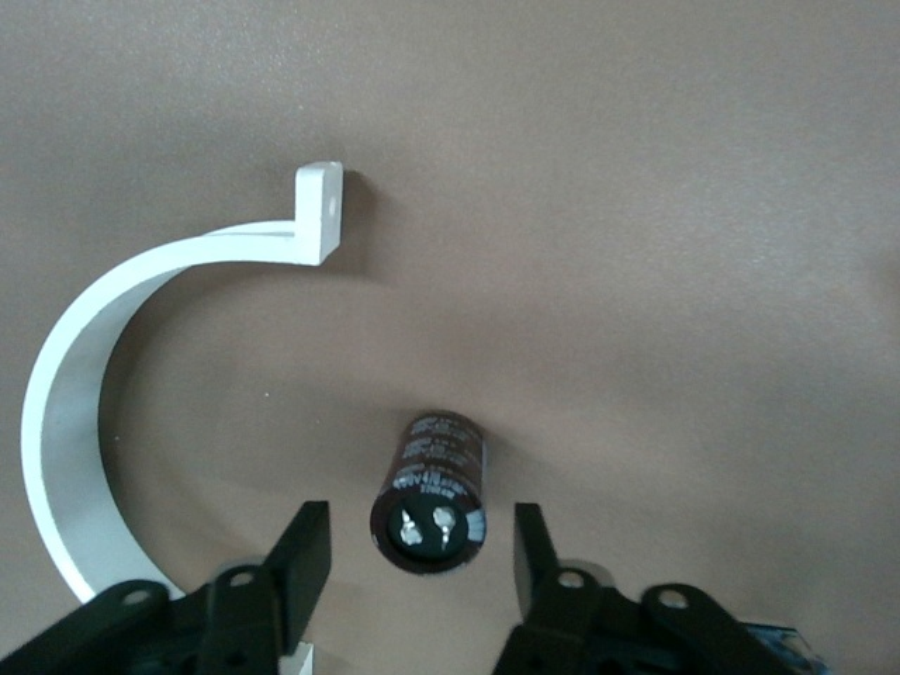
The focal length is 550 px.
From the camera's view, is it untrue that the capacitor is not to the right of the white curved clamp?
=> yes
Which of the capacitor or the white curved clamp would come nearer the other if slid leftward in the camera's view?
=> the capacitor
